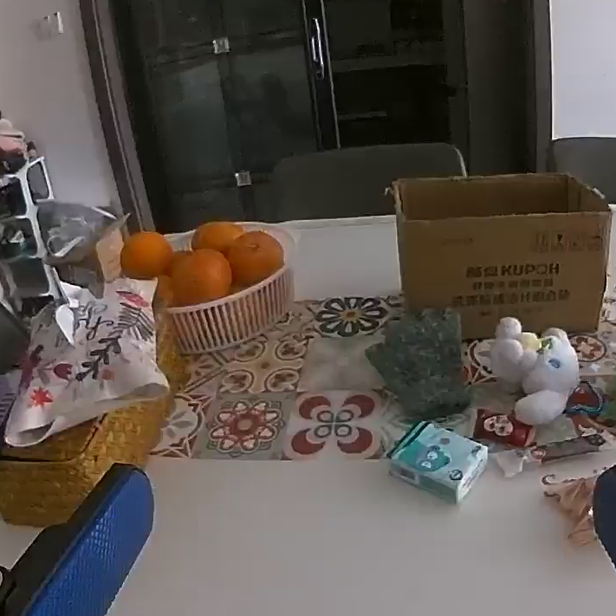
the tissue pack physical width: 2.9 in
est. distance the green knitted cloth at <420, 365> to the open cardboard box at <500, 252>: 5.7 in
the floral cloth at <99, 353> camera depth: 15.3 in
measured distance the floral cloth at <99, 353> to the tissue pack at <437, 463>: 11.4 in
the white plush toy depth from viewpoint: 18.9 in
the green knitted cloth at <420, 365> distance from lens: 20.5 in
